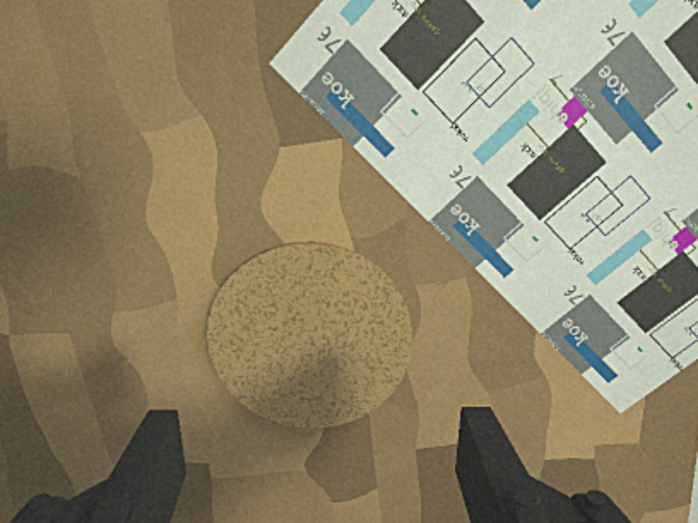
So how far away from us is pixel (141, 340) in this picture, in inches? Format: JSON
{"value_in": 9.8}
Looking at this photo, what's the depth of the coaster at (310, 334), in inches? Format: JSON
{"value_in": 9.6}
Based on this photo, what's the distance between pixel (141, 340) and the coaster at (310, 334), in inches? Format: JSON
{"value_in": 2.9}
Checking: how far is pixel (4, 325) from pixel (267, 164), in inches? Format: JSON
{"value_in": 5.4}
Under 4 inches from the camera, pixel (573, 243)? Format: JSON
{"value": false}
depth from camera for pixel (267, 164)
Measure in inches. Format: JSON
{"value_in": 8.9}
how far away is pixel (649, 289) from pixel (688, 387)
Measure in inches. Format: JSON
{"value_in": 2.1}
